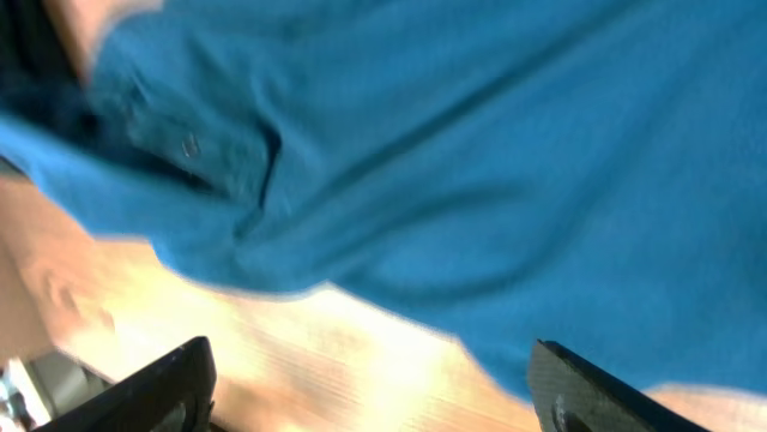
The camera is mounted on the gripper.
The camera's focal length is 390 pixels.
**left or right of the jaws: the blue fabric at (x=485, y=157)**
right

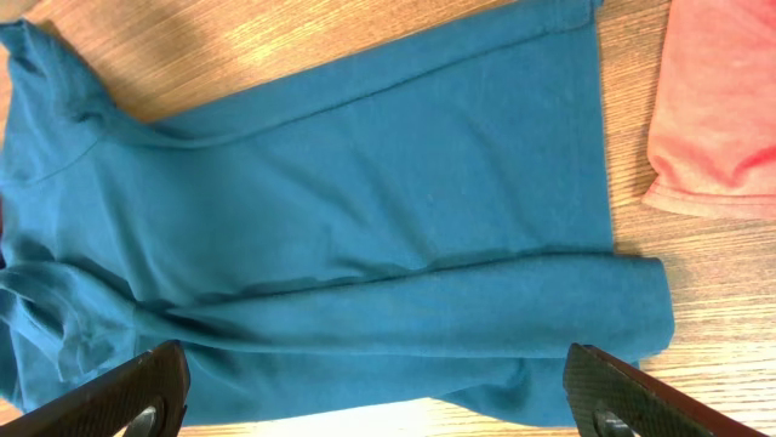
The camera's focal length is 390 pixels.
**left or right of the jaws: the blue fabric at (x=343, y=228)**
left

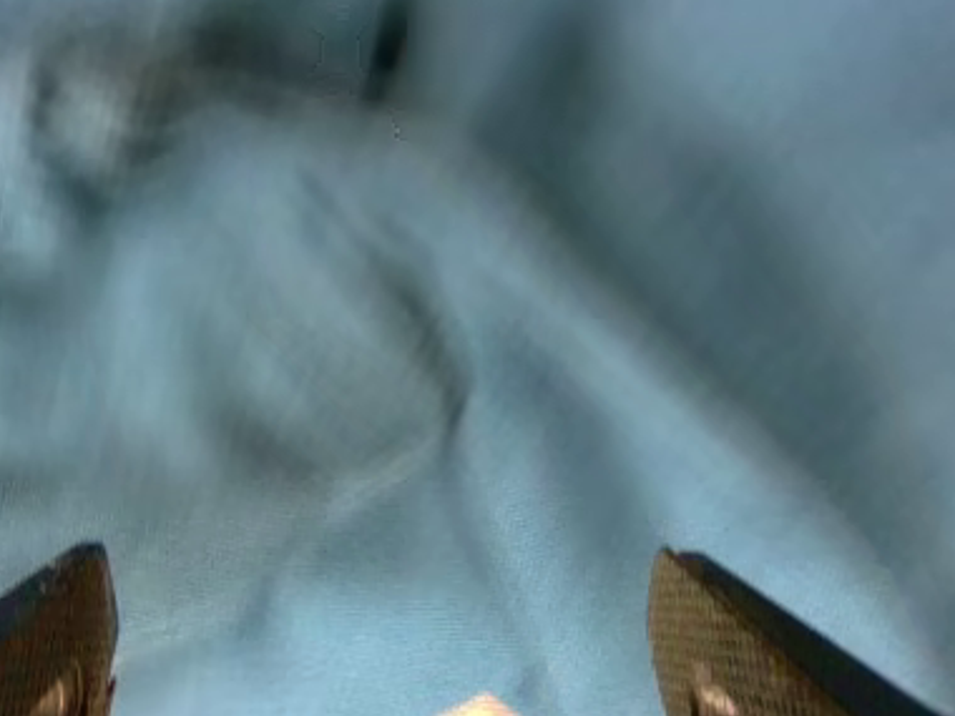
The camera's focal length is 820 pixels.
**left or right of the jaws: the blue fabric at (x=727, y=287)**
right

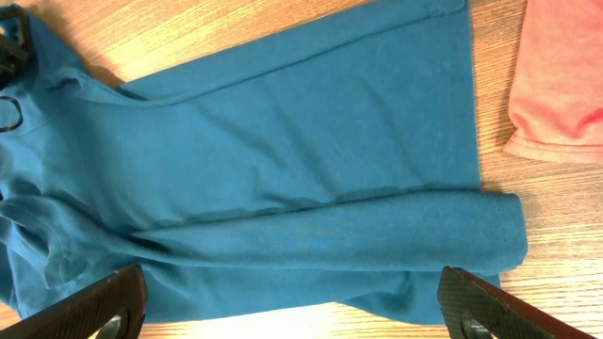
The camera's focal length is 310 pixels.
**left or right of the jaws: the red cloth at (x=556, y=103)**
right

